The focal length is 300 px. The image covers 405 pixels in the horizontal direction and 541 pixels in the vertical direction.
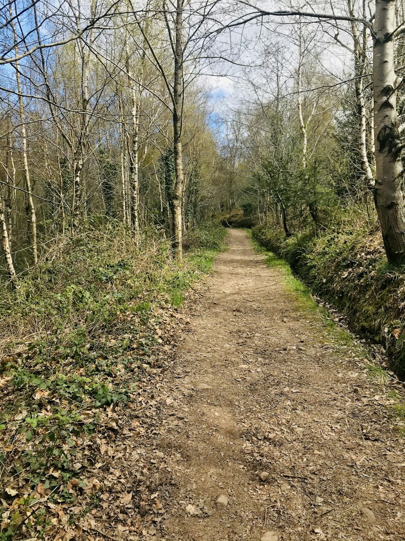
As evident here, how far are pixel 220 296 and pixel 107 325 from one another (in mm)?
3461

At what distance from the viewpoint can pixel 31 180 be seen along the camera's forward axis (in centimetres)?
1994

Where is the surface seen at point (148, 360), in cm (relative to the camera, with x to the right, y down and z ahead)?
(-79, 131, 441)

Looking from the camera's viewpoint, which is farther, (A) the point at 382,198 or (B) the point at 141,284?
(B) the point at 141,284

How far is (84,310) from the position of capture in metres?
5.01

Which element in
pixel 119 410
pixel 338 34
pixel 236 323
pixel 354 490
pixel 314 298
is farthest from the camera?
pixel 338 34

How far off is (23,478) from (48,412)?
776mm

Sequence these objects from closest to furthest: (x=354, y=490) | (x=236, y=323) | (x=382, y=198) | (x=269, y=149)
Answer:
(x=354, y=490)
(x=382, y=198)
(x=236, y=323)
(x=269, y=149)

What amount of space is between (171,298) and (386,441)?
468cm

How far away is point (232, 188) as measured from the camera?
40.2 meters

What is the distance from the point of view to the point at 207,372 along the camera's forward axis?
4344mm

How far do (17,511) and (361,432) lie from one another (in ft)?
9.86

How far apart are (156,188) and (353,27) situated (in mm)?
16553

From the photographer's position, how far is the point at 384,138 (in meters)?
4.36

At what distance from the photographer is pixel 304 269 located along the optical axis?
9188mm

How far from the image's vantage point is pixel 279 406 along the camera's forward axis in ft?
11.5

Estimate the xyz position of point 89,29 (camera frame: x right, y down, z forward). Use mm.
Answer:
(-1019, -2166, 2711)

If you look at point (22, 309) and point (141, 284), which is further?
point (141, 284)

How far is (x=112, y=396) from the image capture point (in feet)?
11.5

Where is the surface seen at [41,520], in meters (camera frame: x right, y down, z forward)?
(-1.16, 1.80, 2.18)

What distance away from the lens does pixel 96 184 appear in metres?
19.4

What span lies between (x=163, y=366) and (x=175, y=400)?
0.77 m

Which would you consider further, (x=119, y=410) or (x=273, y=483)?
(x=119, y=410)
